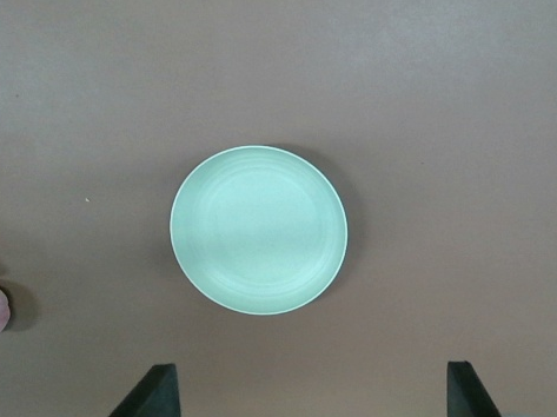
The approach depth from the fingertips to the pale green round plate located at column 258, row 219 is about 17 inches.
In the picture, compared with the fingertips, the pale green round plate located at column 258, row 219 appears higher.
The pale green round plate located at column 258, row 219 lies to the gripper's left.
